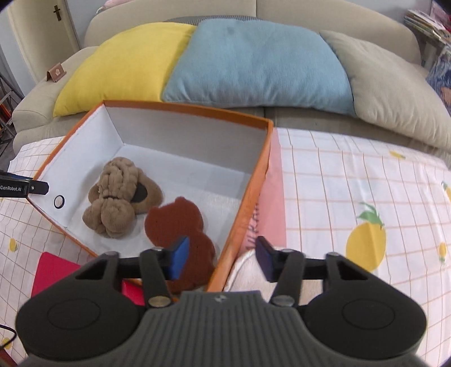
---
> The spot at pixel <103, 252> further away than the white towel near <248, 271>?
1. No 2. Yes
2.
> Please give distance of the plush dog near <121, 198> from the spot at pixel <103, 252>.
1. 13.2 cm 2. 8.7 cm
2.
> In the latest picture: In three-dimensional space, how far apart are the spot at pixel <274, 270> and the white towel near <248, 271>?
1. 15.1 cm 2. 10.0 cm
1.
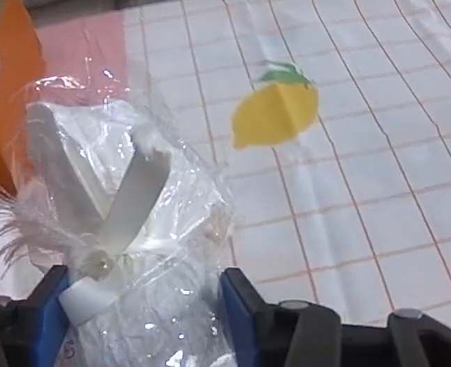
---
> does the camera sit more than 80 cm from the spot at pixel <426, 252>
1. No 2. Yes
1.
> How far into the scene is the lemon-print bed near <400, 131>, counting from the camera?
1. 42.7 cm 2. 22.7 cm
1.
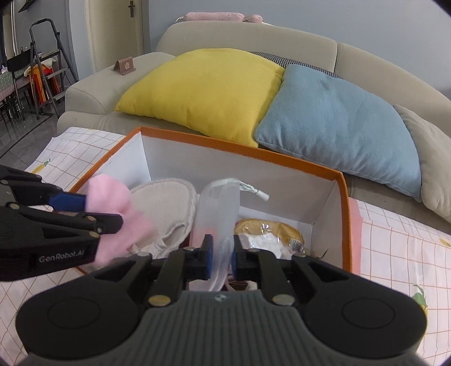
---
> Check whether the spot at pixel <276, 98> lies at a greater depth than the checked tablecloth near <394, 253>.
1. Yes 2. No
1.
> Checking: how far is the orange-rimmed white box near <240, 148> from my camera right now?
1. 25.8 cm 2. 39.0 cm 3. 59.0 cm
1.
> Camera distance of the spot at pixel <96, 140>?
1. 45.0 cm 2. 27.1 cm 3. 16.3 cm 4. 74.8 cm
1.
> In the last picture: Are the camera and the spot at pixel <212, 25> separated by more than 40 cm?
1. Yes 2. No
1.
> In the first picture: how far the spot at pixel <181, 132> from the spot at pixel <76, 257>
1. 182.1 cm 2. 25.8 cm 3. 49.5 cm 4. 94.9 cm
2.
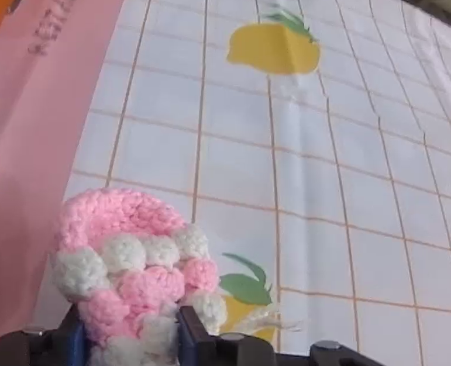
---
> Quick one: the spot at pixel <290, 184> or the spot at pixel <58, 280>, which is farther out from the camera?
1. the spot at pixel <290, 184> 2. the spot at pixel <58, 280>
1.
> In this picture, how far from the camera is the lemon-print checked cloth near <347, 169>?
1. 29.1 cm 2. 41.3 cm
1.
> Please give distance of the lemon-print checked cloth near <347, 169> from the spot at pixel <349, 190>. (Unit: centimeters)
1.8 cm.
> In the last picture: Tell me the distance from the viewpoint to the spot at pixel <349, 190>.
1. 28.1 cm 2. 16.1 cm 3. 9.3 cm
1.
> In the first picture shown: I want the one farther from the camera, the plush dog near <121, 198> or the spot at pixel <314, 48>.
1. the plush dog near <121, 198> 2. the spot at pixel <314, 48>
2.
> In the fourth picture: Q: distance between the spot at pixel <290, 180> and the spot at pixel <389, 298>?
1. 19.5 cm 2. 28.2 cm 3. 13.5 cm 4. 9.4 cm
4.
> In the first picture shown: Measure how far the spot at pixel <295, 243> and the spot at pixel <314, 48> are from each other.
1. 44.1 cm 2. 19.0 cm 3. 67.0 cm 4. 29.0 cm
1.
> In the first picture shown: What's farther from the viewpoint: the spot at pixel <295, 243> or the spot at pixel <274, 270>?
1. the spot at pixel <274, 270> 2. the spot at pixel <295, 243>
2.
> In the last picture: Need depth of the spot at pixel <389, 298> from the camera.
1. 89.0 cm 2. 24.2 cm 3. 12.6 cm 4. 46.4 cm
2.
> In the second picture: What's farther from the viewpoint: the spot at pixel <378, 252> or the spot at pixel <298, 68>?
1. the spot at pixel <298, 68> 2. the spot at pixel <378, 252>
1.
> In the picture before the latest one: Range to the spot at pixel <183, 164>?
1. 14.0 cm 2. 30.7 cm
2.
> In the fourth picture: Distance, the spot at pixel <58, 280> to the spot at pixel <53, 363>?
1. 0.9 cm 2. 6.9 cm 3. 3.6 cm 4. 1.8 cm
3.
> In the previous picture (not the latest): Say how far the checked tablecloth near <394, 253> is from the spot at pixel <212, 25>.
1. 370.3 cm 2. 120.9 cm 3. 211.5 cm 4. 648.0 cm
2.
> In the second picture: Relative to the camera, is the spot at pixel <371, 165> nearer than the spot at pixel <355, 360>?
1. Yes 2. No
2.
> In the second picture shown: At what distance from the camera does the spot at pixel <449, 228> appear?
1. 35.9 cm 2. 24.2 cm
1.
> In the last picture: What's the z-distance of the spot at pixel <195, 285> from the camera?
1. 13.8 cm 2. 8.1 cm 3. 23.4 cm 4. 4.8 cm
1.
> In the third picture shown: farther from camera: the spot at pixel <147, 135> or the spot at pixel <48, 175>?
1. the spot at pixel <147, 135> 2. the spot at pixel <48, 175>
2.
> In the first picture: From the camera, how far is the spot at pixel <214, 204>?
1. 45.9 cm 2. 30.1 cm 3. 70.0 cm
2.
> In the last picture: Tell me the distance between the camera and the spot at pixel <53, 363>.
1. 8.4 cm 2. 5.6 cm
1.
